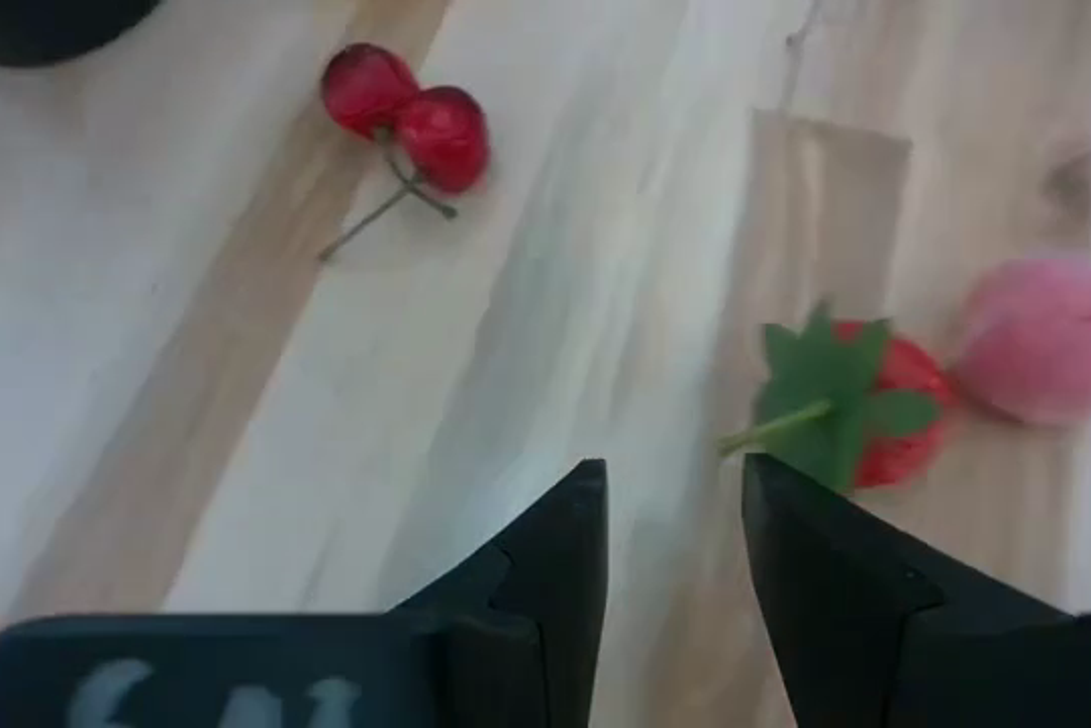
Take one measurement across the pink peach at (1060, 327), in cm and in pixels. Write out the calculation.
Physical size: about 3.7 cm
Opposite edges: (1032, 423), (1082, 255)
Size in the image = sqrt((1082 - 1032)^2 + (423 - 255)^2) = 175 px
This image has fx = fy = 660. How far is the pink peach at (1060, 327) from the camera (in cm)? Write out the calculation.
Distance from the camera = focal length * physical size / size in the image = 660 * 3.7 / 175 = 14.0 cm
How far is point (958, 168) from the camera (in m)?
0.160
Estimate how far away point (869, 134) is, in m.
0.165
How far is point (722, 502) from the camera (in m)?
0.140
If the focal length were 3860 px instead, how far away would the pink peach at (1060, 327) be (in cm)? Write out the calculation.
Distance from the camera = focal length * physical size / size in the image = 3860 * 3.7 / 175 = 81.6 cm
